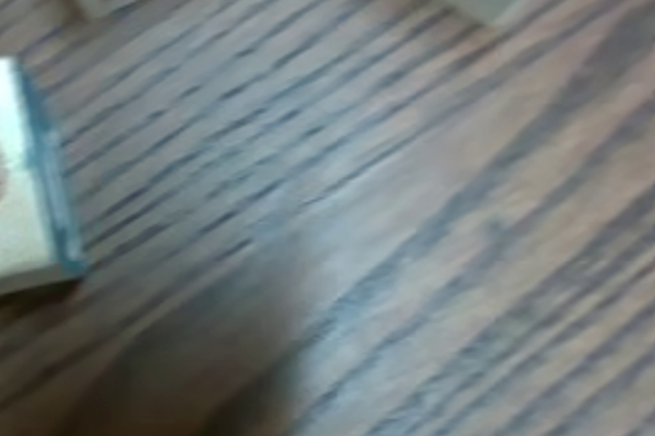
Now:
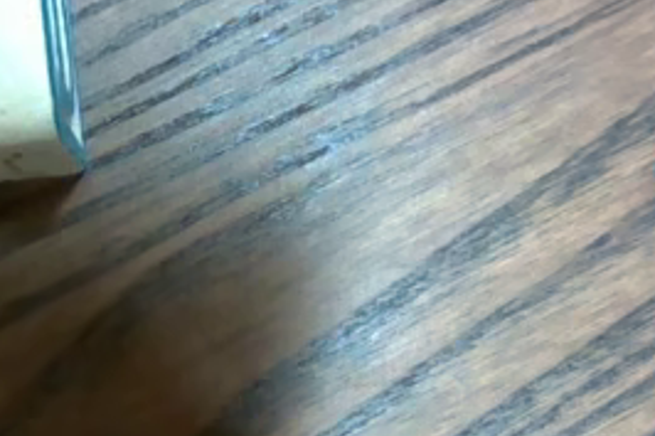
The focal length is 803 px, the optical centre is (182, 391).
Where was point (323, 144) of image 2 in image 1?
[247, 236]
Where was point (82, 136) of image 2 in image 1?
[80, 252]
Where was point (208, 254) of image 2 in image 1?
[176, 322]
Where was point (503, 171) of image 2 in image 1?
[376, 241]
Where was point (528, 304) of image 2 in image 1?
[408, 332]
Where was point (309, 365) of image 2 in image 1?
[256, 392]
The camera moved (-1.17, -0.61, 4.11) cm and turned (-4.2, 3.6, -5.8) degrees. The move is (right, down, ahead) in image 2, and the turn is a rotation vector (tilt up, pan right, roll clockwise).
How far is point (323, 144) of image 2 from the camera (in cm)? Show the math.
Match in image 1: (247, 236)
Lens distortion: small
With the camera's turn undone = (247, 236) rotated by (4.2, -3.6, 5.8) degrees = (216, 180)
Parallax in x = 216 - 323 = -107 px
Pixels from centre = 216 - 182 = 34 px
Depth = (focal length * move right - pixels from centre * move ahead) / parallax = (803 * (-1.17) - 34 * 4.11) / (-107) = (-939.51 - 139.74) / (-107) = -1079.25 / (-107) = 10.1 cm
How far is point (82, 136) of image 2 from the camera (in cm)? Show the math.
Match in image 1: (80, 252)
Lens distortion: small
With the camera's turn undone = (80, 252) rotated by (4.2, -3.6, 5.8) degrees = (44, 176)
Parallax in y = 176 - 136 = 40 px
Pixels from centre = 176 - 391 = -215 px
Depth = (focal length * move down - pixels from centre * move ahead) / parallax = (803 * (-0.61) - (-215) * 4.11) / 40 = (-489.83 - (-883.65)) / 40 = 393.82 / 40 = 9.8 cm
